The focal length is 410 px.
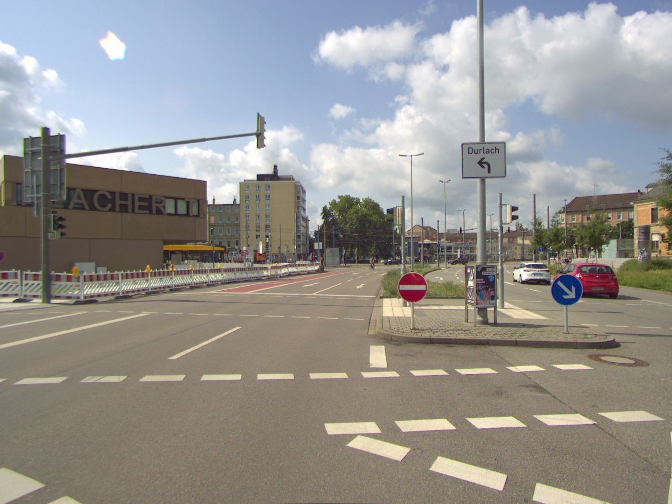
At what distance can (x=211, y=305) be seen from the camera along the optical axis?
1218cm

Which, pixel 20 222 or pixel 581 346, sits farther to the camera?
pixel 20 222

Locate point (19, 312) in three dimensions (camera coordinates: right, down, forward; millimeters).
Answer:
(-8457, 1563, 10920)

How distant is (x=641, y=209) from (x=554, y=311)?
75.7 meters

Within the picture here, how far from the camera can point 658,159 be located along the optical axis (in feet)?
68.9

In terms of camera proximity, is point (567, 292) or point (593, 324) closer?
point (567, 292)

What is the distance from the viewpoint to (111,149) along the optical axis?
1469 cm

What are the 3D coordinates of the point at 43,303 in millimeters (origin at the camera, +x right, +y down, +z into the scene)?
(-10074, 1718, 14078)

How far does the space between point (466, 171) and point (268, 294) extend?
9739mm

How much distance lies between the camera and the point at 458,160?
906 cm

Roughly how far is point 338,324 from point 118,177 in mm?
25651

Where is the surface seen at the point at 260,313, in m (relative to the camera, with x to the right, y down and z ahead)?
(-2.00, 1.56, 10.90)

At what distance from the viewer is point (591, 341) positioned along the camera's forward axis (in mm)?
7618

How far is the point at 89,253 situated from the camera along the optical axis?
27.3 meters

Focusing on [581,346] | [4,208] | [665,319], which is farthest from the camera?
[4,208]

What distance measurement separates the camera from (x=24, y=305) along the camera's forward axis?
13.4 m

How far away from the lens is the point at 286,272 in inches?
1609

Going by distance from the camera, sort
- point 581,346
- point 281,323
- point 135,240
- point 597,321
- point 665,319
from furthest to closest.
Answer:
point 135,240 > point 665,319 > point 597,321 > point 281,323 > point 581,346

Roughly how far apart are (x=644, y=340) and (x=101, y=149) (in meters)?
16.6

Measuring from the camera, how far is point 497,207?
13129 mm

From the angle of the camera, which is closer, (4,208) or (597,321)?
(597,321)

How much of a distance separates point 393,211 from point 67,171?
23560 mm

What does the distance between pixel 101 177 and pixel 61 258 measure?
226 inches
